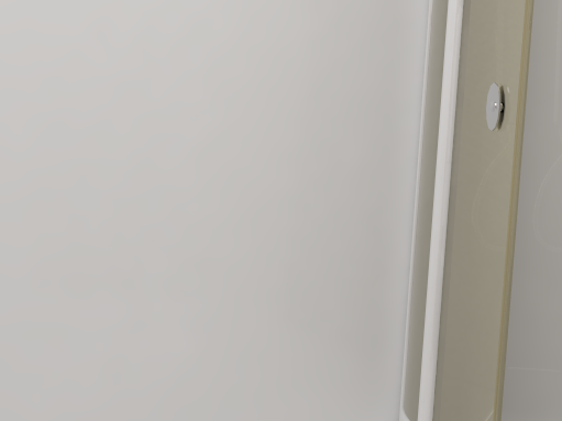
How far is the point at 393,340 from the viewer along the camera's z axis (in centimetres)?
275

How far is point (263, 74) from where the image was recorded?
266cm

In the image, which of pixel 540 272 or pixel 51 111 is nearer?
pixel 51 111

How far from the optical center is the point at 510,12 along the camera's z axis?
7.17 feet

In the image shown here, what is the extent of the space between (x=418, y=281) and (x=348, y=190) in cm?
34

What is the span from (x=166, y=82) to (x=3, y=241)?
60 cm

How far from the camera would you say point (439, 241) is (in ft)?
7.78

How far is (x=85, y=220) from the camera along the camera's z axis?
8.58 ft

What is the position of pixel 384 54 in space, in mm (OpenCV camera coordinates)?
(287, -433, 2704)

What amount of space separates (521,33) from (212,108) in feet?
2.88

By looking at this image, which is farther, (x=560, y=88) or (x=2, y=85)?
(x=560, y=88)

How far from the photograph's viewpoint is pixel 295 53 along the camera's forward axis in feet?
8.75

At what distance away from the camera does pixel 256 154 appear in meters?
2.67

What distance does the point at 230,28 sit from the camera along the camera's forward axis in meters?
2.64

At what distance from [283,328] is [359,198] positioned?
0.42 metres

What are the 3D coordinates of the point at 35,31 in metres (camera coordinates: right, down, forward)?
(-0.64, -0.46, 2.57)

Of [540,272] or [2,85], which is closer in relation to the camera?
[2,85]

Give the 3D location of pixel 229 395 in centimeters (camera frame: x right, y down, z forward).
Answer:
(-14, 51, 269)

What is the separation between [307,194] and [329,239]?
0.46 feet

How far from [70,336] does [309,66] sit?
97cm

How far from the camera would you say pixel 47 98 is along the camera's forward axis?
8.48 ft
